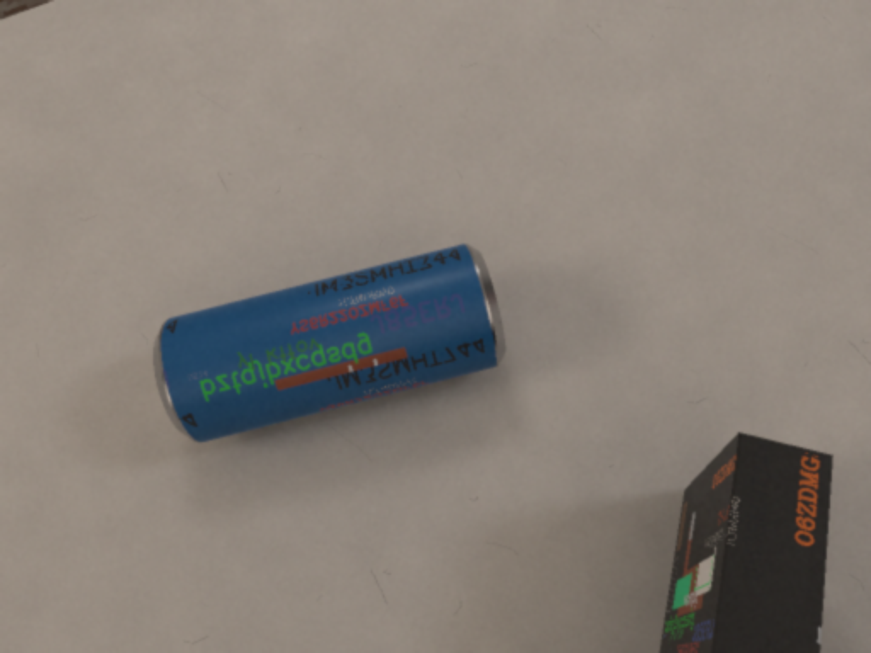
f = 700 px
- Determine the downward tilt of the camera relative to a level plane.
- 63°
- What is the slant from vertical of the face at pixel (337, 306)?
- 88°
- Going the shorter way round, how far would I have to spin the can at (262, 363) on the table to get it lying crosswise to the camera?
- 13°
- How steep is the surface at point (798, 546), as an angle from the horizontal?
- 0°
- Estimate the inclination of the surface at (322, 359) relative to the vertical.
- 51°
